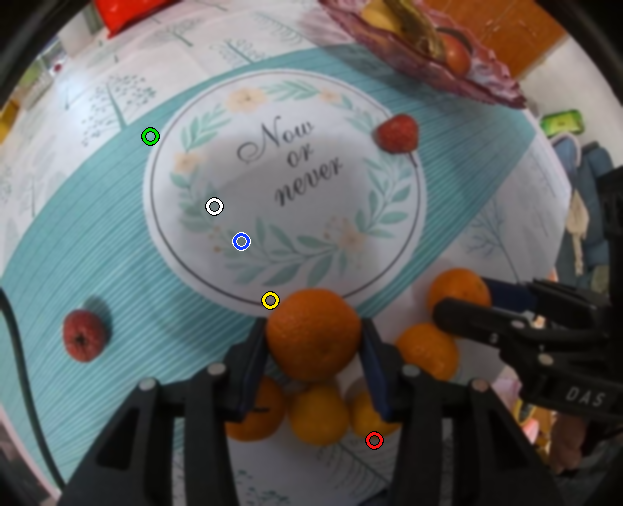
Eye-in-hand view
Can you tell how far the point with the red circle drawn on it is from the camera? 5.0 in
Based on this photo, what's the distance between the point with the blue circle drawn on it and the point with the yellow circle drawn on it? 1.5 in
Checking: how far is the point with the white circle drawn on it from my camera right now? 5.2 in
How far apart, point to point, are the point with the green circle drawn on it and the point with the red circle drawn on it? 10.6 in
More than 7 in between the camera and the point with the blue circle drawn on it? no
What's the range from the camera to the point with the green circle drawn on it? 5.2 in
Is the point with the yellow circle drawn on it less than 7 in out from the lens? yes
